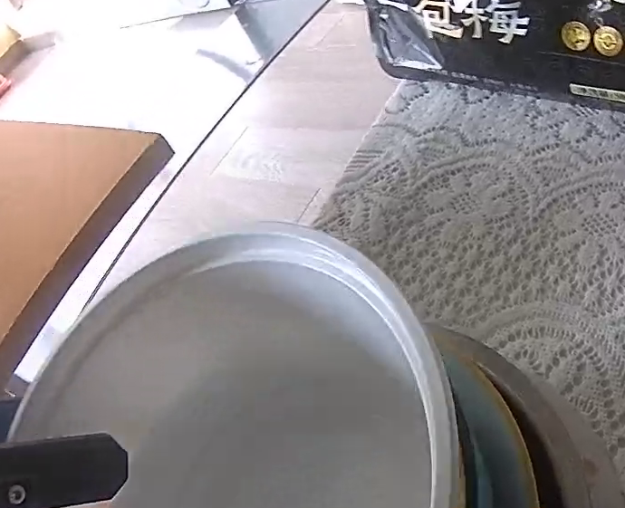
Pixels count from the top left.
> Is the point at 620,278 nearer the camera than the point at 175,171, or is it the reverse?
The point at 620,278.
> What's the z-distance of the point at 278,455 from the camera?
6.7 inches.
> Estimate the true distance between the point at 143,142 and the point at 620,278.
9.9 inches.
